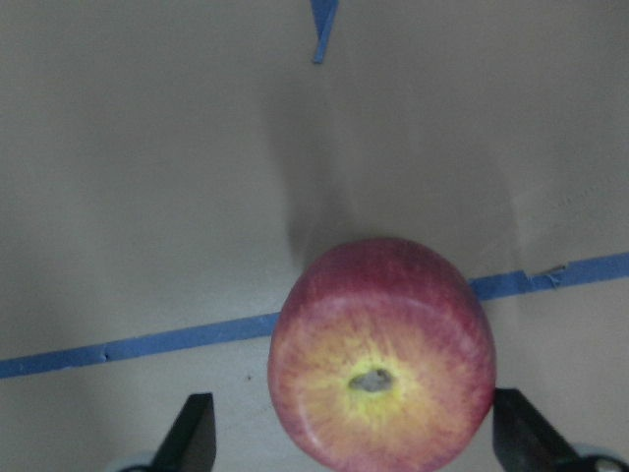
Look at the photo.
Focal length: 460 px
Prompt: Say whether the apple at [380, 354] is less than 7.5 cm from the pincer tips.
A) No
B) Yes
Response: B)

